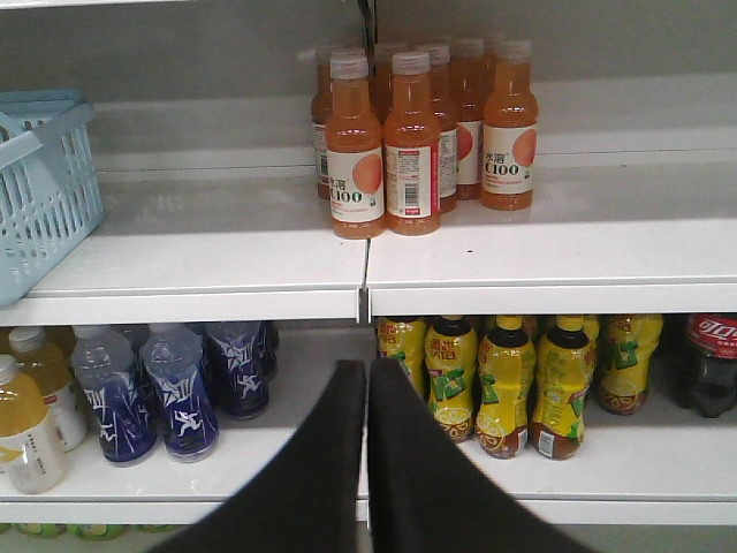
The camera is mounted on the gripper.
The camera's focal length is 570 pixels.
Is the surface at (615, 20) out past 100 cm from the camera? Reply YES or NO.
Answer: NO
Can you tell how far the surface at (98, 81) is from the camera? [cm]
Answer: 83.8 cm
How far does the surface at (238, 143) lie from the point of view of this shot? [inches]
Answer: 34.0 in
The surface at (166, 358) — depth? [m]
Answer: 0.705 m
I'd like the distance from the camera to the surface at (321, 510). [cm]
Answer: 6.5 cm
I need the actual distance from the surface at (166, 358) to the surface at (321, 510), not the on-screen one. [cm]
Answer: 69.0 cm
